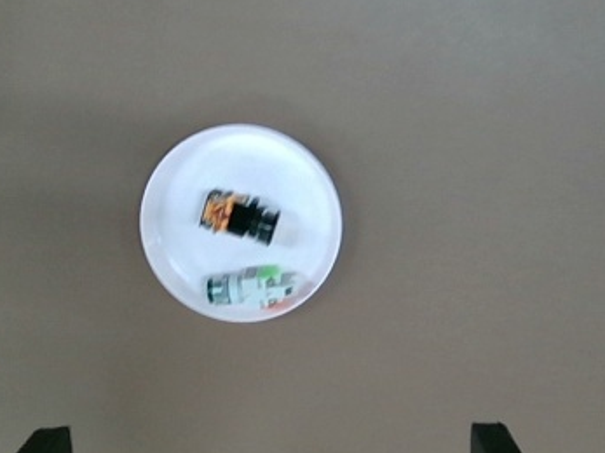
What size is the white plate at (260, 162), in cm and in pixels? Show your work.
Physical size ≈ 18.3 cm
Opposite edges: (140, 223), (340, 223)
Size in pixels = 340 - 140 = 200 px
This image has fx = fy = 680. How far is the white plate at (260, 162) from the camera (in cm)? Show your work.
Distance from the camera = focal length × physical size / size in pixels = 680 × 18.3 / 200 = 62.2 cm
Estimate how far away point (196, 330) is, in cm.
65.6
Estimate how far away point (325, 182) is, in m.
0.61
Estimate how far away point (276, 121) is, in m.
0.61
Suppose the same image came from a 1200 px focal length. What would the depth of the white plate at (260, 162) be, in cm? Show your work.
Distance from the camera = focal length × physical size / size in pixels = 1200 × 18.3 / 200 = 109.8 cm
